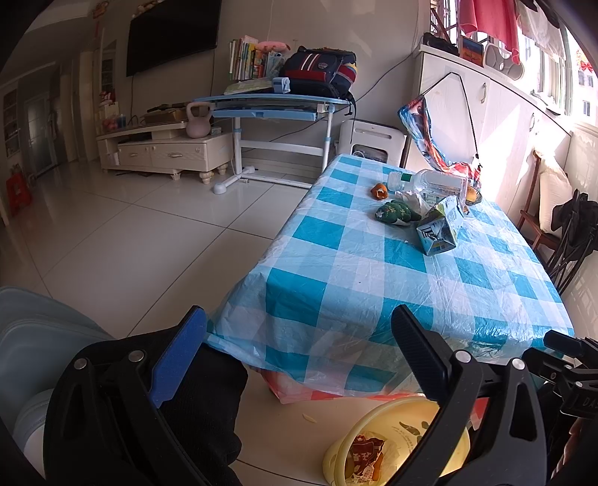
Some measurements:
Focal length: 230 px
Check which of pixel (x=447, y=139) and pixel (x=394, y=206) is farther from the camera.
Pixel (x=447, y=139)
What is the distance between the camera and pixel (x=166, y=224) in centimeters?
103.6 cm
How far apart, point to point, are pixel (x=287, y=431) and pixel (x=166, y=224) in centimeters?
105.0 cm
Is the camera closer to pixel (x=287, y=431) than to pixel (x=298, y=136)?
Yes
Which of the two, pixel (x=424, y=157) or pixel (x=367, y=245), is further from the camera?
Pixel (x=424, y=157)
